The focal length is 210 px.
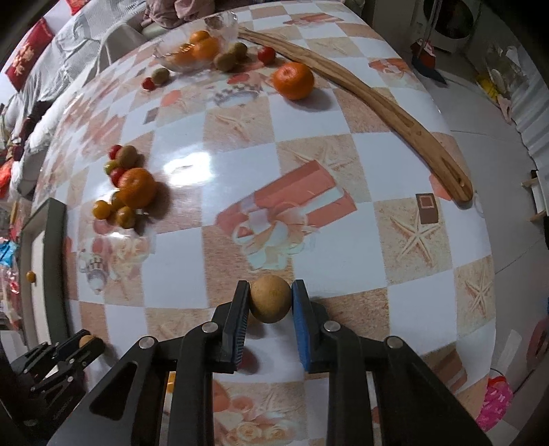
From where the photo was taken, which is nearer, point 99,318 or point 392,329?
point 392,329

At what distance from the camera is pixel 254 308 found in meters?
0.109

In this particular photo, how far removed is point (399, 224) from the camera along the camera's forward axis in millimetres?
138

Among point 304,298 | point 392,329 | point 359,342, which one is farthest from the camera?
point 392,329

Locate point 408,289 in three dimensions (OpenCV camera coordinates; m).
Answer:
(0.103, 0.041, 0.128)

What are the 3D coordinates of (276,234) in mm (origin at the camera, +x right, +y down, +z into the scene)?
(5, 1, 152)

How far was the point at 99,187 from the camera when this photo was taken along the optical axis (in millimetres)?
198

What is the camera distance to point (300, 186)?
0.156 meters

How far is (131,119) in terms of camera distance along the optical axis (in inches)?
8.35

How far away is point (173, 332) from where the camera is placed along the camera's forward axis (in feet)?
0.491

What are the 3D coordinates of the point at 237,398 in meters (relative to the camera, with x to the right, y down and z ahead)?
(-0.026, 0.132, 0.131)

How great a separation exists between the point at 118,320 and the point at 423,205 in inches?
11.79

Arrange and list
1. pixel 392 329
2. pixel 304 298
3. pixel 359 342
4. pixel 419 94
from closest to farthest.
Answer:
pixel 359 342 → pixel 304 298 → pixel 392 329 → pixel 419 94

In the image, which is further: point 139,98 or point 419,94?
point 139,98

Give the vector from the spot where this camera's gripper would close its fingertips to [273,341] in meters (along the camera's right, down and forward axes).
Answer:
(0.002, 0.041, 0.008)

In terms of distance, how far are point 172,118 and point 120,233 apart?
0.456 feet

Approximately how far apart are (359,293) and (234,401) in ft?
0.429

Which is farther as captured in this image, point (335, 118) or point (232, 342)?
point (335, 118)

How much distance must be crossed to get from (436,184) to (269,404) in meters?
0.227

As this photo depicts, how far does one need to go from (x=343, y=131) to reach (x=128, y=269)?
0.233 m

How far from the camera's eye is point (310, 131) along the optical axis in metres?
0.164

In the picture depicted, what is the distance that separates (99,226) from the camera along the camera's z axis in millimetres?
185

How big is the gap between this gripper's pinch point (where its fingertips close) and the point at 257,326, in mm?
34

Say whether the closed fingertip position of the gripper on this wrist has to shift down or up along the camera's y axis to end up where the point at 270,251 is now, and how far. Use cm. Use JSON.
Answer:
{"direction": "up", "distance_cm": 2.4}

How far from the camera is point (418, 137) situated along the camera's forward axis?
0.135m

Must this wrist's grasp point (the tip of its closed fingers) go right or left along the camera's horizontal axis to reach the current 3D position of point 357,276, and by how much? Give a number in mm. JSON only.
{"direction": "right", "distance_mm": 60}

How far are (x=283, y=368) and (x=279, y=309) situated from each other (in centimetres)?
6.4
